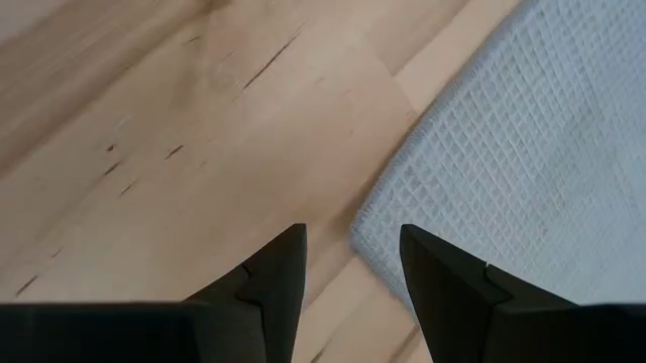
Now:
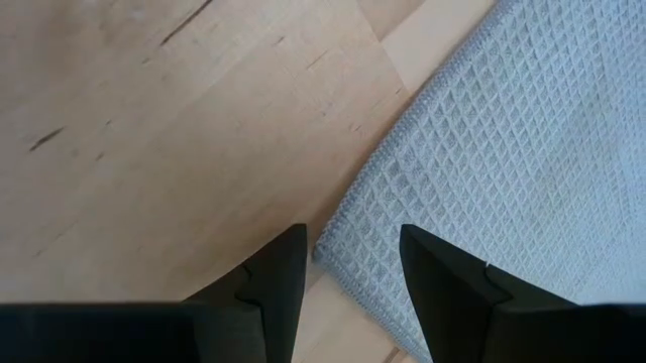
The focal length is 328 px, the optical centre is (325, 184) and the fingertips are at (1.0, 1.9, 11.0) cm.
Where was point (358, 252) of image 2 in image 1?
[382, 238]
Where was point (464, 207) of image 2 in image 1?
[471, 205]
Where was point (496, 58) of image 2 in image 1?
[488, 84]
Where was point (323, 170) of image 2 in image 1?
[352, 173]
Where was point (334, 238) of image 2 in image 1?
[363, 224]
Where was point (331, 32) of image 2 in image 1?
[357, 72]
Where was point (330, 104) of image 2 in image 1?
[356, 123]
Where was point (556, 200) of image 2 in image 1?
[559, 201]
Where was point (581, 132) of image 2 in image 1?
[577, 141]
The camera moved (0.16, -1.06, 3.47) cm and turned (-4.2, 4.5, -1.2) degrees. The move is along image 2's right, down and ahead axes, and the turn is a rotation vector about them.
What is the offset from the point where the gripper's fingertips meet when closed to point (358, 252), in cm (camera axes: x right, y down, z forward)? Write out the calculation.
Same point in image 1: (382, 238)
Lens distortion: small
Corrected for the turn = (382, 238) rotated by (4.2, -4.5, 1.2) degrees = (354, 214)
Parallax in y = 214 - 252 = -38 px
Pixels from centre = 214 - 184 = 30 px
Depth = (focal length · move down - pixels from centre · move ahead) / parallax = (328 · (-1.06) - 30 · 3.47) / (-38) = (-347.68 - 104.1) / (-38) = -451.78 / (-38) = 11.9 cm
Right of the camera = (x - centre x) · depth / focal length = (358 - 325) · 11.9 / 328 = 1.2 cm
Down from the camera = (y - centre y) · depth / focal length = (252 - 184) · 11.9 / 328 = 2.5 cm
Offset = (right, down, depth) - fingertips = (1.2, 2.5, 11.9) - (1.0, 1.9, 11.0) = (0.2, 0.6, 0.9) cm
Would closing now pinch that exact spot? maybe
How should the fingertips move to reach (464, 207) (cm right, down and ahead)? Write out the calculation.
Same point in image 1: (471, 205)
Lens distortion: small
Corrected for the turn = (471, 205) rotated by (4.2, -4.5, 1.2) degrees = (441, 183)
Parallax in y = 183 - 207 = -24 px
Pixels from centre = 183 - 184 = -1 px
Depth = (focal length · move down - pixels from centre · move ahead) / parallax = (328 · (-1.06) - (-1) · 3.47) / (-24) = (-347.68 - (-3.47)) / (-24) = -344.21 / (-24) = 14.3 cm
Right of the camera = (x - centre x) · depth / focal length = (464 - 325) · 14.3 / 328 = 6.1 cm
Down from the camera = (y - centre y) · depth / focal length = (207 - 184) · 14.3 / 328 = 1.0 cm
Offset = (right, down, depth) - fingertips = (6.1, 1.0, 14.3) - (1.0, 1.9, 11.0) = (5.1, -0.9, 3.3) cm
Would closing now pinch that exact spot? no
